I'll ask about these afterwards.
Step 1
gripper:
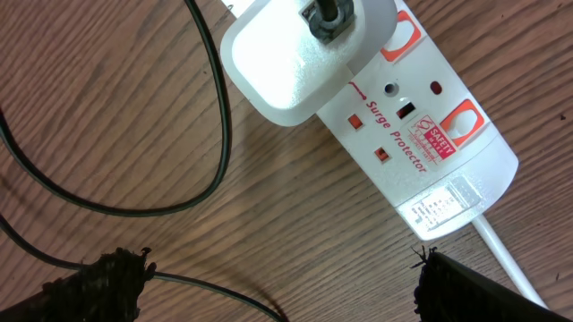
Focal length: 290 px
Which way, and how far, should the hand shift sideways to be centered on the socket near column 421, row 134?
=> right: 6.9 cm
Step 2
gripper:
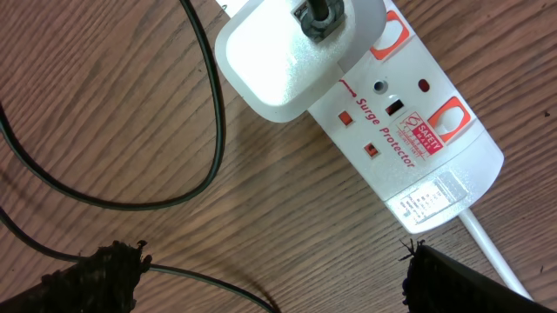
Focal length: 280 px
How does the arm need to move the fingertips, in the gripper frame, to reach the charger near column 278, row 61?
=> right: 0.1 cm, then up: 5.9 cm, then forward: 4.6 cm
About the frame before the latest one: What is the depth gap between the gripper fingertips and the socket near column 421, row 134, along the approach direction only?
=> about 6.6 cm
